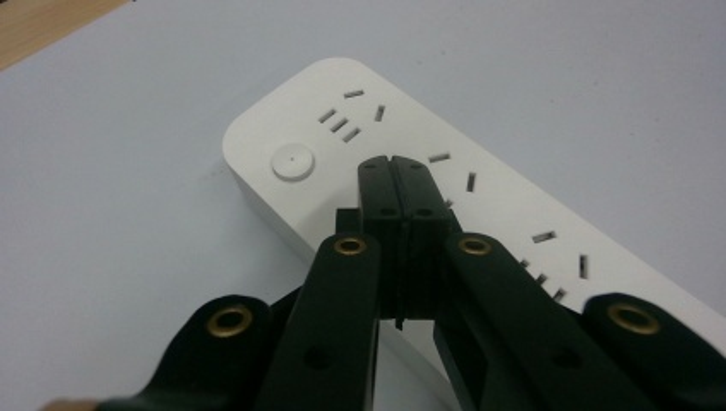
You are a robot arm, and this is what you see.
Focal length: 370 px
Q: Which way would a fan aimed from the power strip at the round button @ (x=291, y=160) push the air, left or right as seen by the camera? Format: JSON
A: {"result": "left"}
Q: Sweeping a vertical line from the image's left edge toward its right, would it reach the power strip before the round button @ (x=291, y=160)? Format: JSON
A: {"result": "no"}
